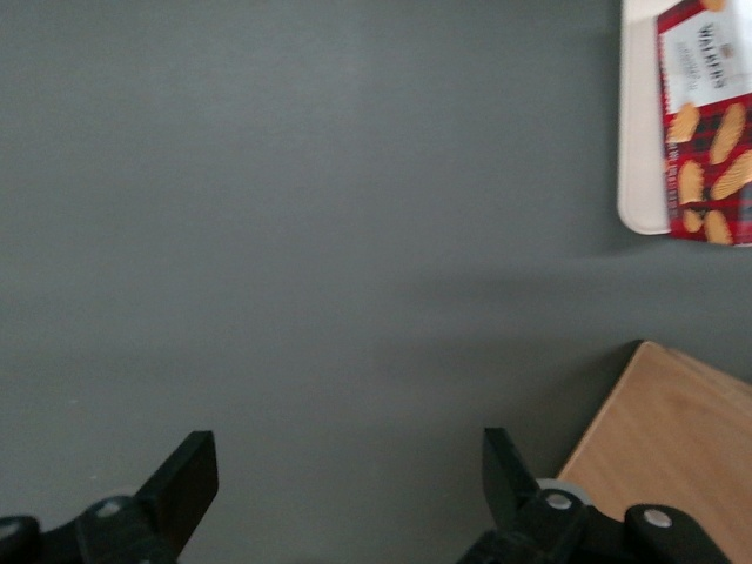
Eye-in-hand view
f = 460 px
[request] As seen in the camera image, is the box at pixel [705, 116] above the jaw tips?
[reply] Yes.
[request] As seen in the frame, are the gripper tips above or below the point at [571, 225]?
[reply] Below.
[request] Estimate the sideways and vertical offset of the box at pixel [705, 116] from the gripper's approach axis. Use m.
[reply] Right: 0.300 m, then up: 0.161 m.
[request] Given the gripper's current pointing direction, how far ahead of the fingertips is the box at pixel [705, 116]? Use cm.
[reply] Roughly 26.3 cm.
